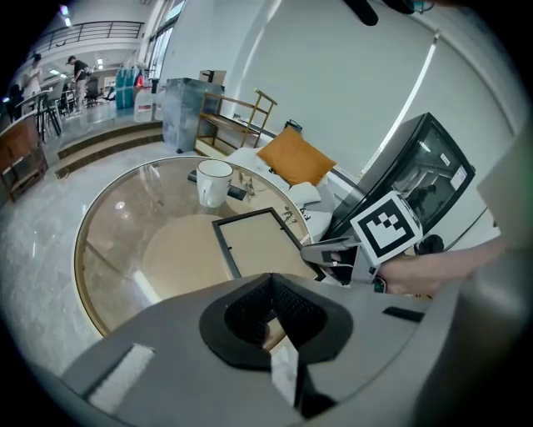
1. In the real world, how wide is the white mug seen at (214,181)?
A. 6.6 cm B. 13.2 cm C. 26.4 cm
A. 6.6 cm
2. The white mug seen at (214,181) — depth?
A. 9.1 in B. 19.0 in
A. 9.1 in
